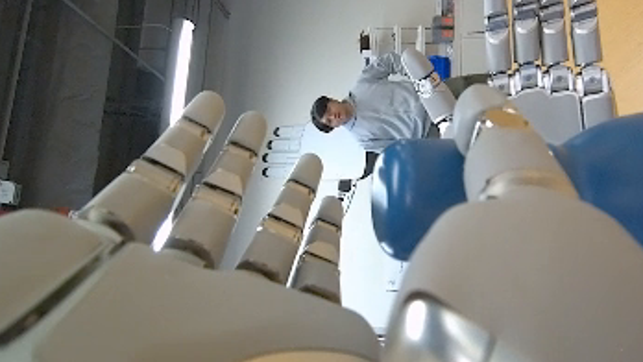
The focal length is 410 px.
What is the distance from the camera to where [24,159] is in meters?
2.655

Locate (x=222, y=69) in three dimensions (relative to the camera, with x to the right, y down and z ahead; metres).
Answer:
(-1.041, -1.085, 4.263)

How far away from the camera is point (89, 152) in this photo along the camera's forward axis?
2764 millimetres

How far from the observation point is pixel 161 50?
13.136ft

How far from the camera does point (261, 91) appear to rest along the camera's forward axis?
13.735ft

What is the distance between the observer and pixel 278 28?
13.716ft

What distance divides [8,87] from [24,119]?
0.685ft

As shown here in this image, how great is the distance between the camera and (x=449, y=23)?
3.974 metres

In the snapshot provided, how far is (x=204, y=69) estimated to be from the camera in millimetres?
4279

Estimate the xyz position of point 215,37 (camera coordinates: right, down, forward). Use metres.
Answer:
(-1.123, -1.395, 4.277)

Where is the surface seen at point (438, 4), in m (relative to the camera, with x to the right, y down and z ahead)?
(1.150, -1.608, 4.015)

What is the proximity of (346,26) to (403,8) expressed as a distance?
23.10 inches

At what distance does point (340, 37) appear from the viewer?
4.100m

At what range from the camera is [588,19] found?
1.017 feet
